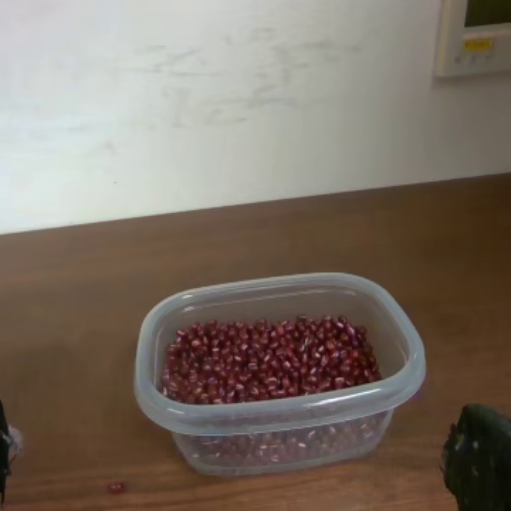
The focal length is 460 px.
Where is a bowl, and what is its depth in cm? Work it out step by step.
Location: (227, 435)
Edges: (135, 392), (423, 356)
Apparent size = √((423 - 135)² + (392 - 356)²) = 290 px
Actual size ≈ 15.4 cm
Distance = focal length · actual size / apparent size = 460 · 15.4 / 290 = 24.4 cm
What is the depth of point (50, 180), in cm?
58.9
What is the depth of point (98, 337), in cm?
40.4
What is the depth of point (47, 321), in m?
0.43
